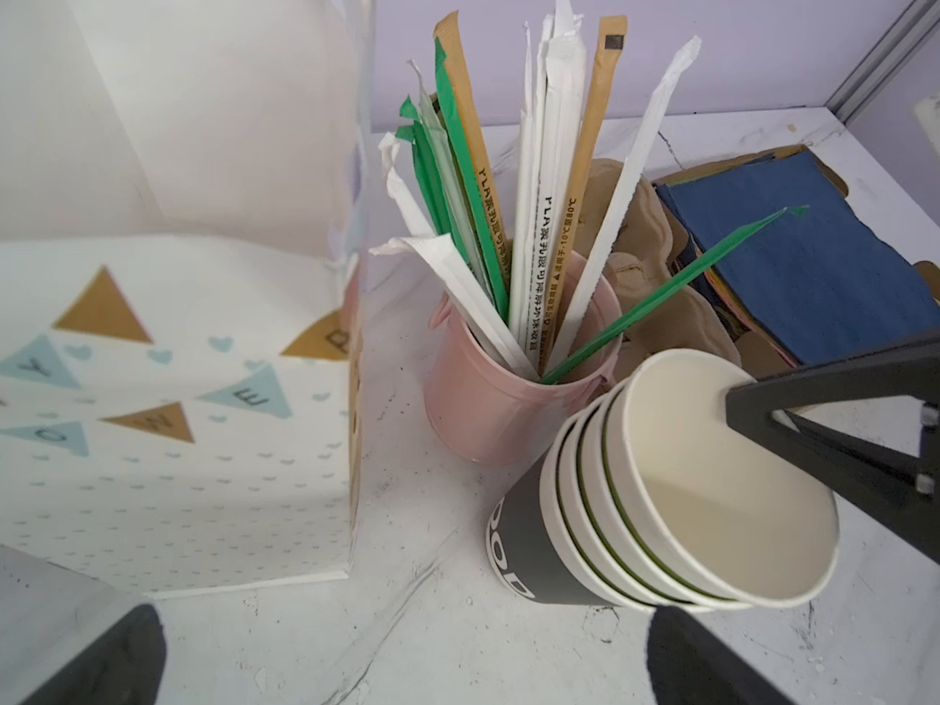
The off-center distance of the gift bag near <55, 346> from the gripper centerline is 0.051 m to the left.
The gift bag near <55, 346> is at a depth of 0.068 m.
